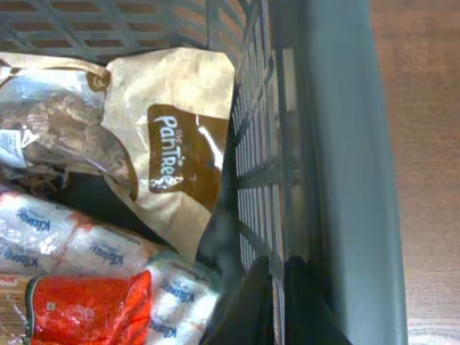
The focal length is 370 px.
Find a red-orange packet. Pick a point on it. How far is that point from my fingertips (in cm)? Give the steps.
Where the fingertips would meet: at (280, 274), depth ≈ 9.5 cm
Red-orange packet: at (85, 310), depth ≈ 21.4 cm
Ahead = object depth − fingertip depth = 21.4 − 9.5 = 11.9 cm
Right of the fingertips ≈ -11.4 cm
Down from the fingertips ≈ 6.6 cm
Total distance = √(ahead² + right² + down²) = √(11.9² + (-11.4)² + 6.6²) = 17.8 cm
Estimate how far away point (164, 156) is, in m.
0.268
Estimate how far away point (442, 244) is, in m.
0.368
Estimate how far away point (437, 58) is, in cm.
39.4
